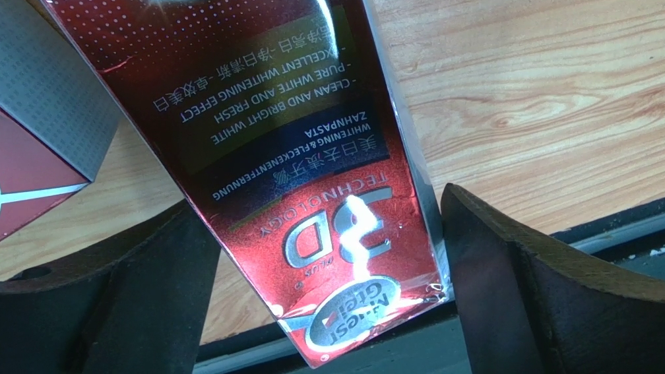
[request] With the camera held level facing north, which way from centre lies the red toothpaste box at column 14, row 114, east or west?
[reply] West
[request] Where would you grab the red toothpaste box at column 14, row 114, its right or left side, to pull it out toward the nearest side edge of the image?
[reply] Left
